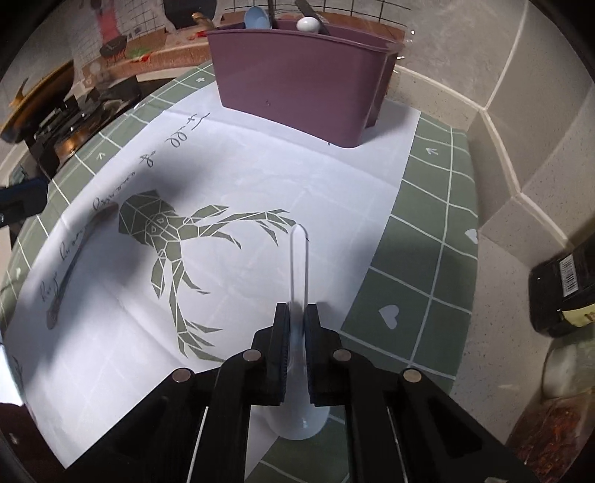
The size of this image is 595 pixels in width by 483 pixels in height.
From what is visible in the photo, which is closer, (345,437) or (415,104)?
(345,437)

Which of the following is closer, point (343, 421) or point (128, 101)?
point (343, 421)

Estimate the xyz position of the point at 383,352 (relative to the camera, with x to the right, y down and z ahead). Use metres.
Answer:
(0.051, 0.058, 0.118)

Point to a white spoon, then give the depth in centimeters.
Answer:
(299,267), 14.3 centimeters

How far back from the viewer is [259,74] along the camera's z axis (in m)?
0.17

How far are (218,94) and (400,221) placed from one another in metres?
0.28

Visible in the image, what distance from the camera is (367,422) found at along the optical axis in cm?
4.6

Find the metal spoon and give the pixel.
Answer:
(70, 267)

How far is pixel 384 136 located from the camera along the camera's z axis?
0.21 meters

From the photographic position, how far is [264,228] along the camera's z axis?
0.508ft

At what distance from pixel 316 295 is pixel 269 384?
7.4 centimetres

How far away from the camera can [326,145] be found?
7.79 inches

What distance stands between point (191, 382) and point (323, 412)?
0.254 ft

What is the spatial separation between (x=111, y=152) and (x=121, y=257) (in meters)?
0.17

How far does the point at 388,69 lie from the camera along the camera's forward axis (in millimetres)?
143

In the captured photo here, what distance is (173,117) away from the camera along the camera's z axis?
22.0cm

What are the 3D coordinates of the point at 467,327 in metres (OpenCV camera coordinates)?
(0.115, 0.051, 0.117)

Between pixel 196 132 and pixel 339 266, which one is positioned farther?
pixel 196 132

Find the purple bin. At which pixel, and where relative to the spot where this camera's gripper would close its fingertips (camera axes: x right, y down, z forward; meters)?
(298, 78), offset (0.000, -0.186, 0.026)

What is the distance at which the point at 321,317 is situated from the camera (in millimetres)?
130
